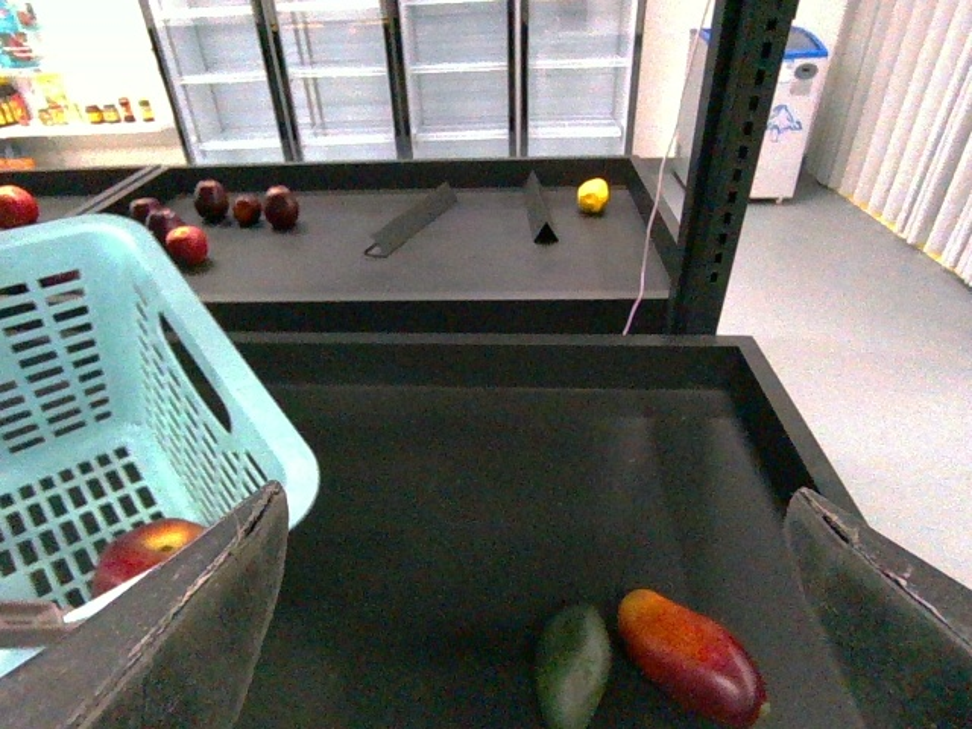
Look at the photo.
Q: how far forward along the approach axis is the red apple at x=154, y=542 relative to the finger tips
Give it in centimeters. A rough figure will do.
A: Still 20 centimeters.
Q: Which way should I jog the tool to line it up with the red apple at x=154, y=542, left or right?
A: Easy: left.
